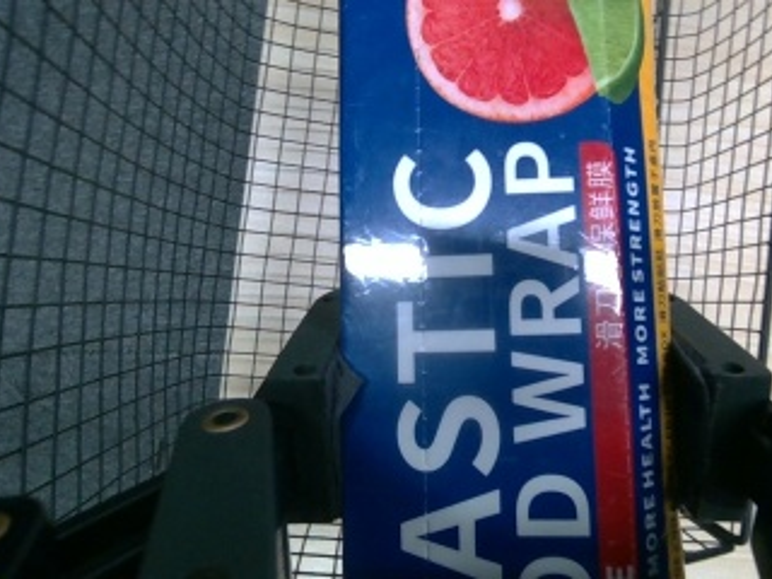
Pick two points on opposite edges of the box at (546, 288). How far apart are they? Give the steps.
True size ≈ 4.9 cm
Endpoints: (344, 290), (665, 288)
Size in pixels = √((665 - 344)² + (290 - 288)²) = 321 px
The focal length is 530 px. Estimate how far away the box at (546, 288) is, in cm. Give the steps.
Depth = focal length · true size / size in pixels = 530 · 4.9 / 321 = 8.1 cm
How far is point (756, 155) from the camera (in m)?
0.345
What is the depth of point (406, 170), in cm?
8.0
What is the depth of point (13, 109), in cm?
68.1
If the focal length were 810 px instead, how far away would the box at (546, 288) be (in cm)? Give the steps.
Depth = focal length · true size / size in pixels = 810 · 4.9 / 321 = 12.4 cm
